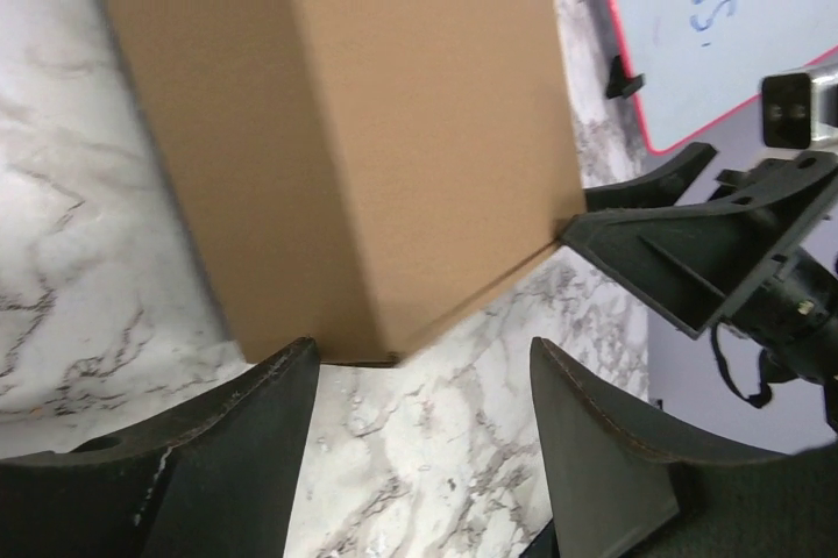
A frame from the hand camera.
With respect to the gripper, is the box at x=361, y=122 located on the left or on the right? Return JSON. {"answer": "left"}
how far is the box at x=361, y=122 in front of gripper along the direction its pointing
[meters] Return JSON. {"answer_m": 0.040}
